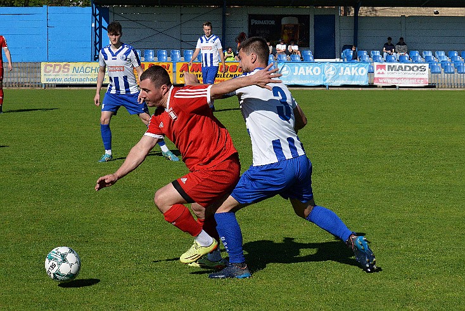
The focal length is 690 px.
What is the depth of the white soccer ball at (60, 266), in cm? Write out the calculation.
Opposite edges: (44, 264), (81, 264)
Actual size ~ 26.4 cm
Size in pixels = 81 - 44 = 37 px
Depth = focal length * actual size / size in pixels = 690 * 26.4 / 37 = 492.3 cm
